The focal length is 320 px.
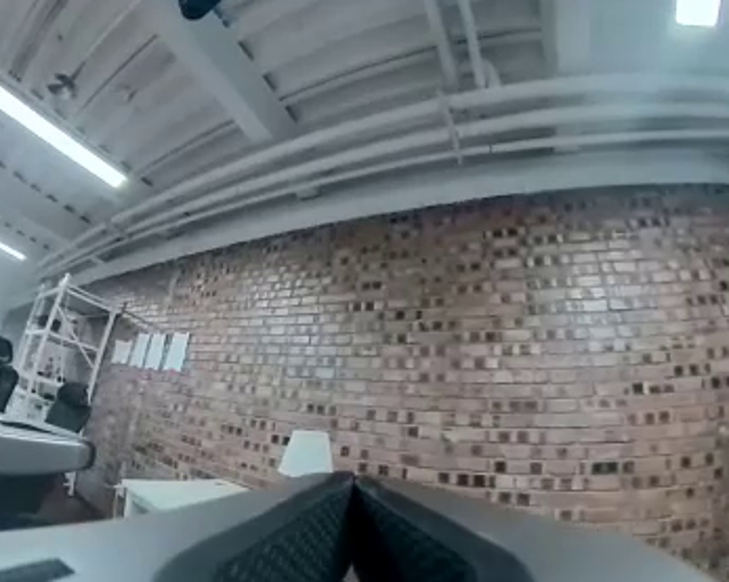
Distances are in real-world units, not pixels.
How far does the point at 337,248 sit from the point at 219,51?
47.76 inches

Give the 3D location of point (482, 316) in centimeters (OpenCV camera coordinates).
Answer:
(51.7, 10.8, 133.9)

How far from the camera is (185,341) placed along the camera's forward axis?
6.567ft

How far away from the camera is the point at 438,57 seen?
1435 millimetres

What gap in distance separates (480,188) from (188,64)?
160.9 centimetres

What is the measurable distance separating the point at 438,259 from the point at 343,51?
1203mm

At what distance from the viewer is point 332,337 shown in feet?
5.167

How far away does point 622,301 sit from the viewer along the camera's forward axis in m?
1.121

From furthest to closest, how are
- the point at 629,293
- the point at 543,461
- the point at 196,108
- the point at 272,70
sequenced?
the point at 196,108 → the point at 272,70 → the point at 629,293 → the point at 543,461

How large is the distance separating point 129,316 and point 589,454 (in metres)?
3.373

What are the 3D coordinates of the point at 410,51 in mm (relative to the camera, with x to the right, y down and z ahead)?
(240, -1239, 1421)

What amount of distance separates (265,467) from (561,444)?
1328 mm

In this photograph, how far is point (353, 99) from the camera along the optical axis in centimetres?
172.2

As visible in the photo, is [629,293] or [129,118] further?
[129,118]

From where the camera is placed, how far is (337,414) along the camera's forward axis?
1385 millimetres

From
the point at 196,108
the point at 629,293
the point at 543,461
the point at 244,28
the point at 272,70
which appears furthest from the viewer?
the point at 196,108

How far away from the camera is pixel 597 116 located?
1149 millimetres

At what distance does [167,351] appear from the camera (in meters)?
2.039

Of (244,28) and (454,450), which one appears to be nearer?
(454,450)

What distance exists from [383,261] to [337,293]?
298 mm

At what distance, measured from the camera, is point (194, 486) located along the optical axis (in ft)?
3.890

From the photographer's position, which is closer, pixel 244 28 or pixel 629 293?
pixel 629 293

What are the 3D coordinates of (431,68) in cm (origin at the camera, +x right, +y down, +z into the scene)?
(36.0, -119.4, 149.5)
